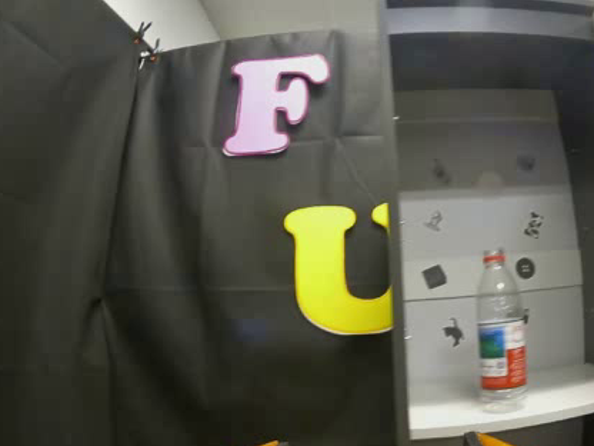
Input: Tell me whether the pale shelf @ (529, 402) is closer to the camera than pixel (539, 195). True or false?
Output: true
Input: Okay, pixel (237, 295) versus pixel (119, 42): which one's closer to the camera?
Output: pixel (237, 295)
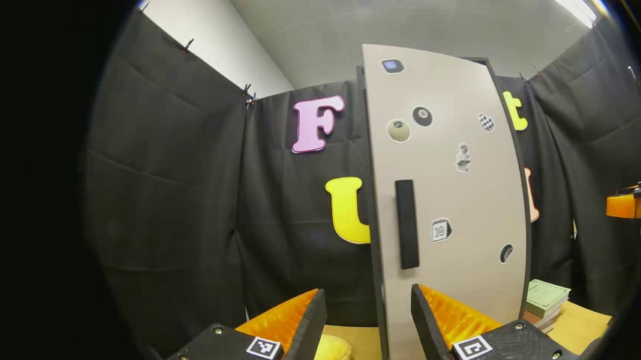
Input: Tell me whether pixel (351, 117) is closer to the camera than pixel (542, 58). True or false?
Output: true
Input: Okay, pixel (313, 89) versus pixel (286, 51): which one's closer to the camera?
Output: pixel (313, 89)
